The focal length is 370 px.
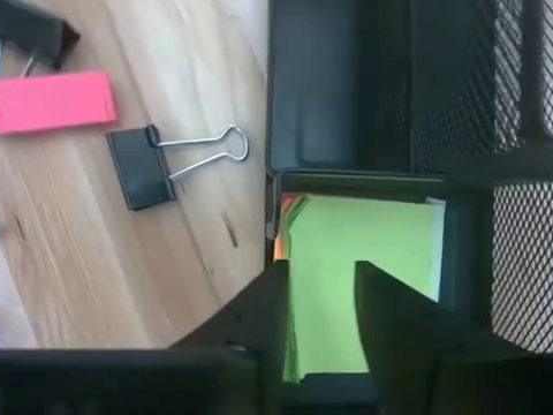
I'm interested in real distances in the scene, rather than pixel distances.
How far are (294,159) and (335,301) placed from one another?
0.062m

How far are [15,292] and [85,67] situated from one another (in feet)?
0.335

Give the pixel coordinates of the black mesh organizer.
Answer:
[470,115]

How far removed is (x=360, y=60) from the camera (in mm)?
161

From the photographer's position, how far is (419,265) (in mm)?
153

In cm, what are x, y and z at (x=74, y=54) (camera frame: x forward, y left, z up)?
(16.6, 8.9, 6.7)

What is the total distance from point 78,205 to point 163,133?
0.158 ft

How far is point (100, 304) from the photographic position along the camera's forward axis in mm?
164

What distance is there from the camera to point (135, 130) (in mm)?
163

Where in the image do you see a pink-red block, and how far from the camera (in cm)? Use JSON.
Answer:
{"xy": [47, 99], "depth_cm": 15.6}

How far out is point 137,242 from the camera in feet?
0.543

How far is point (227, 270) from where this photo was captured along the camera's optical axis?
168 mm

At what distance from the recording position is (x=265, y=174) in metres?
0.167

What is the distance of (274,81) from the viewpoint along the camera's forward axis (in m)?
0.164

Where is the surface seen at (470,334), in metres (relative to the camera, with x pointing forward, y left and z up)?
(0.062, -0.033, -0.022)
